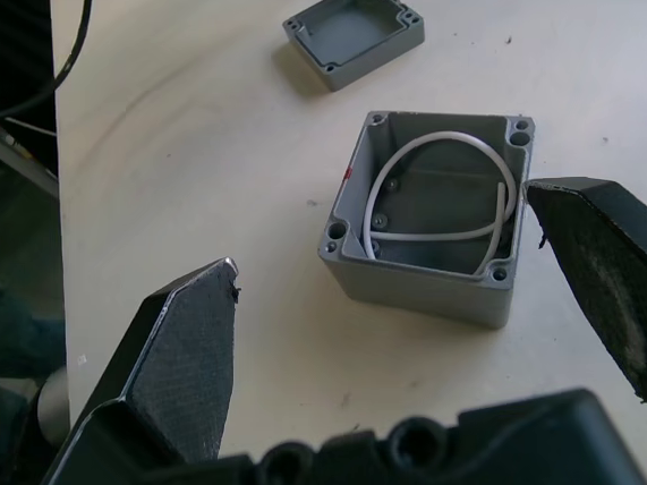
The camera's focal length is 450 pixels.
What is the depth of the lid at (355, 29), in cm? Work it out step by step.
Actual size ≈ 7.2 cm
Endpoints: (304, 59), (404, 3)
Apparent size = sqrt((404 - 304)^2 + (59 - 3)^2) = 115 px
Distance = focal length * actual size / apparent size = 450 * 7.2 / 115 = 28.2 cm
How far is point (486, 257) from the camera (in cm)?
16.9
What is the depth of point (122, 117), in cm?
31.4
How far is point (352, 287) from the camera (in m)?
0.17
